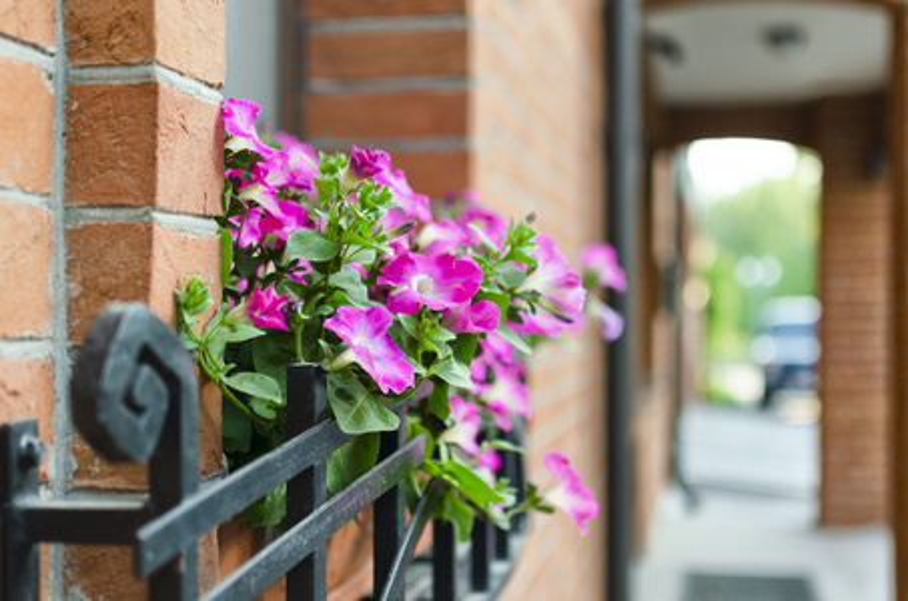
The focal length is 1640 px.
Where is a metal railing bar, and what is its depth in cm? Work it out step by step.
Pixel: (231, 495)
Edge pixels: (137, 555), (339, 429)
Span in the image = sqrt((339 - 137)^2 + (555 - 429)^2) = 238 px
Physical span: about 12.7 cm
Depth = focal length * physical span / span in the image = 1640 * 12.7 / 238 = 87.5 cm
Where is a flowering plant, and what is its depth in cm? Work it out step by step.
Pixel: (381, 317)
Edge pixels: (225, 213), (598, 505)
Span in the image = sqrt((598 - 225)^2 + (505 - 213)^2) = 474 px
Physical span: about 31.8 cm
Depth = focal length * physical span / span in the image = 1640 * 31.8 / 474 = 110.0 cm
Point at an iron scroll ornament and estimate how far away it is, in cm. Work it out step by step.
Pixel: (131, 383)
Edge pixels: (123, 461), (139, 303)
Span in the image = sqrt((139 - 123)^2 + (461 - 303)^2) = 159 px
Physical span: about 7.8 cm
Depth = focal length * physical span / span in the image = 1640 * 7.8 / 159 = 80.5 cm
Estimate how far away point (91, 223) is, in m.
0.97
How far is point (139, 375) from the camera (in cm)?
81.2
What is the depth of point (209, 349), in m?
1.00
